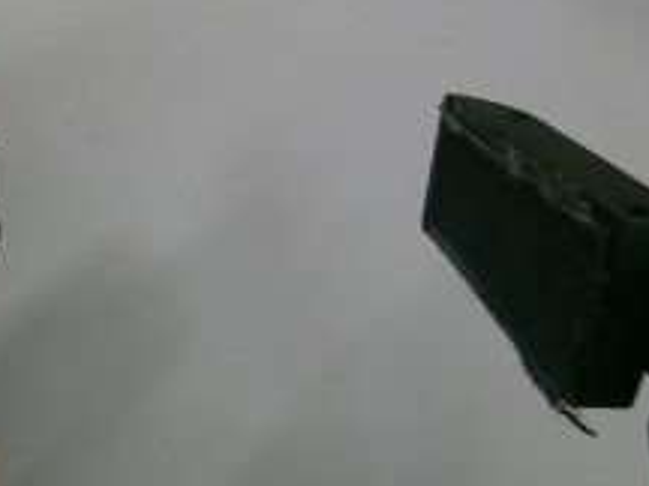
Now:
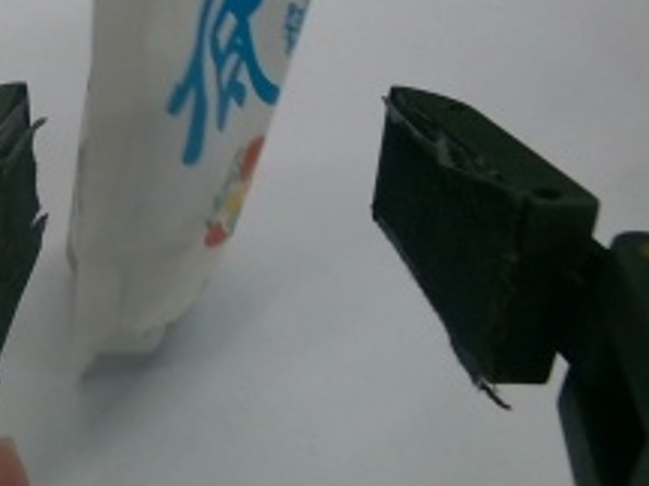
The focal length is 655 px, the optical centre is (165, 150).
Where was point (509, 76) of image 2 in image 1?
out of view
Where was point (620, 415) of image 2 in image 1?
on the gripper
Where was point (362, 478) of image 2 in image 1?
out of view
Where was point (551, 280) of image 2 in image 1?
on the gripper
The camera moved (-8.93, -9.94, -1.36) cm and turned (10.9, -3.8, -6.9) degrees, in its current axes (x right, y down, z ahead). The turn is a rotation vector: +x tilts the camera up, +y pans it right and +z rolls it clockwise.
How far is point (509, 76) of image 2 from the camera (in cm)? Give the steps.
In image 1: out of view, so can't triangulate
Estimated depth ≈ 34.5 cm
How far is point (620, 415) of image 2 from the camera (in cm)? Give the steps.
In image 1: it moves with the camera, so can't triangulate
Estimated depth ≈ 6.8 cm
